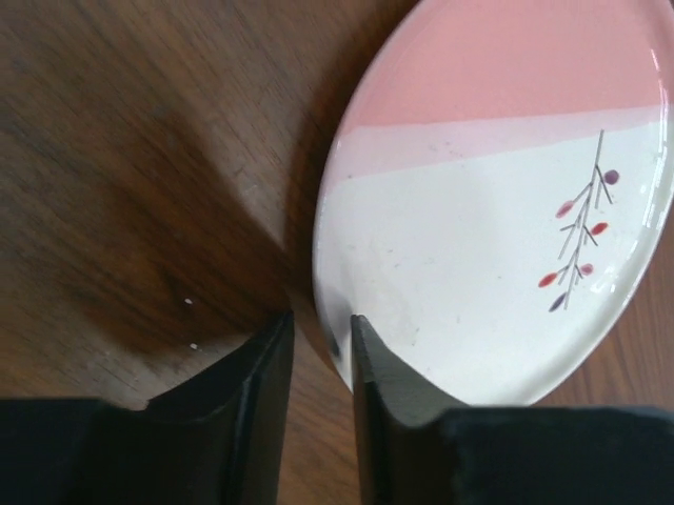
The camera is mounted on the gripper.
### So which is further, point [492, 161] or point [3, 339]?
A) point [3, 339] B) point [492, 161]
B

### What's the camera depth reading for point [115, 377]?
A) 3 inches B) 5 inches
B

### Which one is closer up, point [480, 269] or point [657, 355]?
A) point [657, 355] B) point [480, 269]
B

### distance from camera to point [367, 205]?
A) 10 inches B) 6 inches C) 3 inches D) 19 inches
B

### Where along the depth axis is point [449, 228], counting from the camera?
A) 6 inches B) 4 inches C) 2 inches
A

